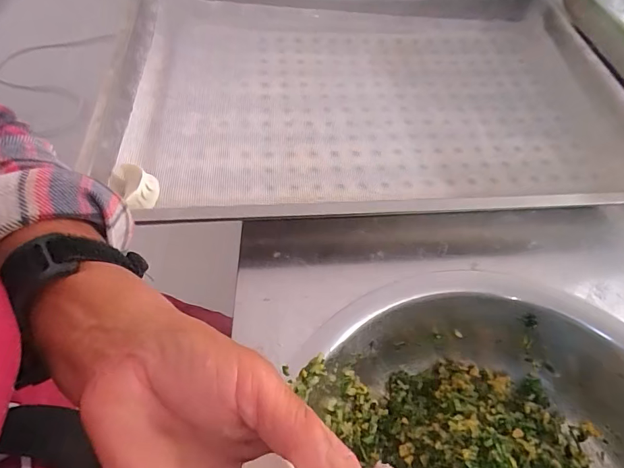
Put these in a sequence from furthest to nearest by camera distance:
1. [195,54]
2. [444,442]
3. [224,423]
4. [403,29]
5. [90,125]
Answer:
1. [403,29]
2. [195,54]
3. [90,125]
4. [444,442]
5. [224,423]

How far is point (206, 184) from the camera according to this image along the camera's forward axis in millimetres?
403

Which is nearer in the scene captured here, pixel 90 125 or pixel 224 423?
pixel 224 423

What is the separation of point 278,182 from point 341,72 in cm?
20.5

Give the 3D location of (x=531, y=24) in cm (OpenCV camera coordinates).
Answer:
(33.0, -31.5, 58.9)

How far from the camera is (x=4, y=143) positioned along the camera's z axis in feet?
0.820

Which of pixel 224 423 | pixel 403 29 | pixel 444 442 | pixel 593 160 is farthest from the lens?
pixel 403 29

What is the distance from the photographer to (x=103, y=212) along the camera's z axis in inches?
9.52

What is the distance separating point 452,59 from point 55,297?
56.2 centimetres

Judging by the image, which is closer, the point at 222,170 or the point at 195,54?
the point at 222,170

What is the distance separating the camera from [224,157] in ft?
1.391

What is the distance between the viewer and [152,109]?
1.511 feet

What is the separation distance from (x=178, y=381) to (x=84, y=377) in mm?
43

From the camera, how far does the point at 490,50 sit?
1.878 feet

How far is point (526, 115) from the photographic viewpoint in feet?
1.627

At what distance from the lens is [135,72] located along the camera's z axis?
1.496 ft

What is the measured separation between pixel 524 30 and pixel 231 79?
0.446 m

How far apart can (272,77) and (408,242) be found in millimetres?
269

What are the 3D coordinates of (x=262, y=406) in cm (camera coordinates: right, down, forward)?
(-1.9, 6.6, 15.6)

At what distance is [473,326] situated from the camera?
0.287 meters

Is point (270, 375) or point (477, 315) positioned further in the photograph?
point (477, 315)

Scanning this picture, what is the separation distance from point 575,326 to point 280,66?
1.418 feet

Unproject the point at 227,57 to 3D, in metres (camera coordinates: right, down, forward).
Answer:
(-0.109, -0.228, 0.518)
